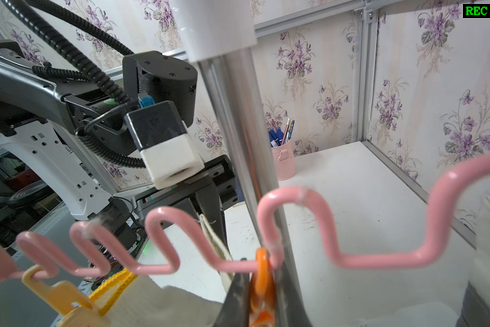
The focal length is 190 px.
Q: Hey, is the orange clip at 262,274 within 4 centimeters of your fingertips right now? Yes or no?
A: yes
